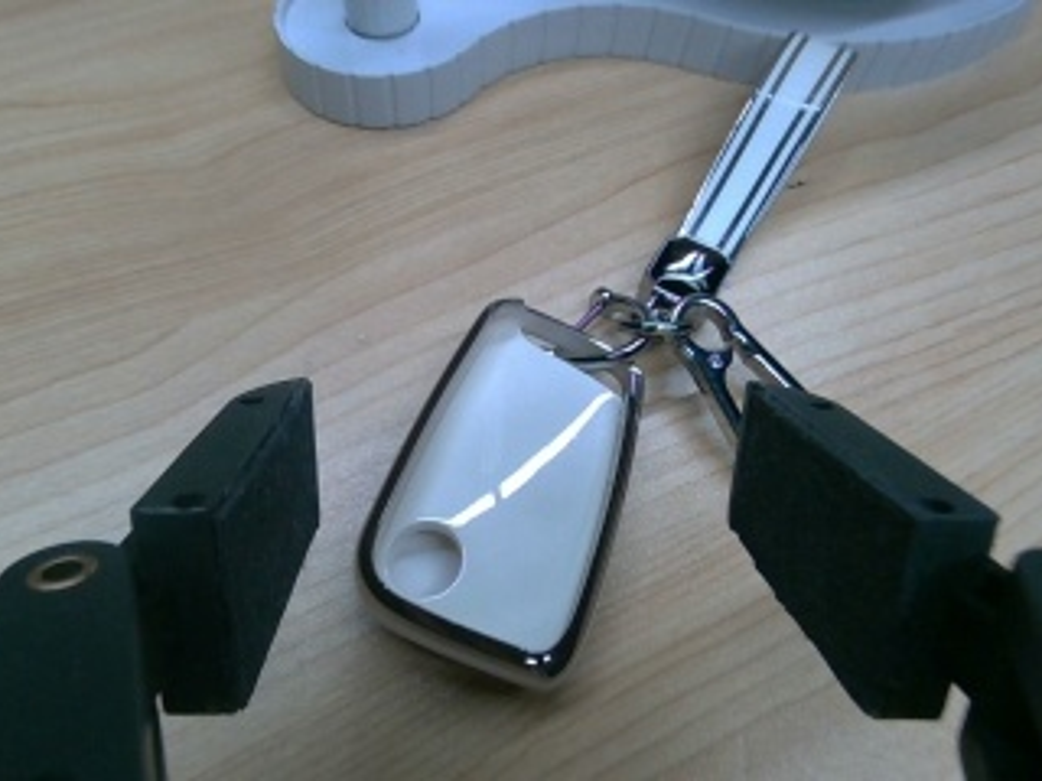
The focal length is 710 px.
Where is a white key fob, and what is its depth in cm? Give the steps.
Location: (486, 545)
Opposite edges: (404, 443), (611, 538)
Apparent size = sqrt((611 - 404)^2 + (538 - 443)^2) = 228 px
Actual size: about 4.1 cm
Depth = focal length * actual size / apparent size = 710 * 4.1 / 228 = 12.8 cm
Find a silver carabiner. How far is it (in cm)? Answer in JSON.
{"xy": [701, 310], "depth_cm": 15.2}
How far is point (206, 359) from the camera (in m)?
0.153
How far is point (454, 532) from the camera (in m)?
0.122
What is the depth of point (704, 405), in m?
0.148
